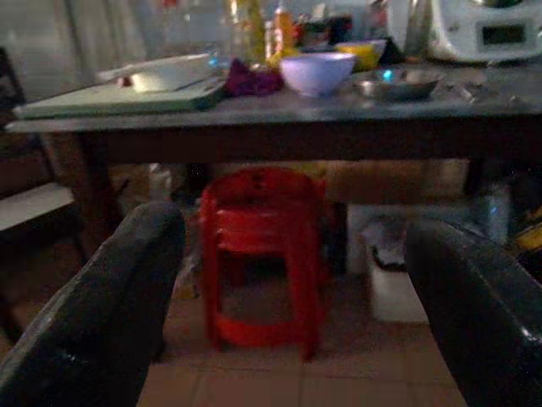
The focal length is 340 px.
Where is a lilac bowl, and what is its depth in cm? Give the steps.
Location: (313, 75)
Edges: (282, 77), (351, 72)
Apparent span = √((351 - 282)² + (77 - 72)²) = 69 px
Actual span ≈ 12.2 cm
Distance from the camera = focal length · actual span / apparent span = 340 · 12.2 / 69 = 60.1 cm
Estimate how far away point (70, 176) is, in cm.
66.3
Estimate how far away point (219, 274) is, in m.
0.910
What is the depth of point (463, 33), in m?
0.817
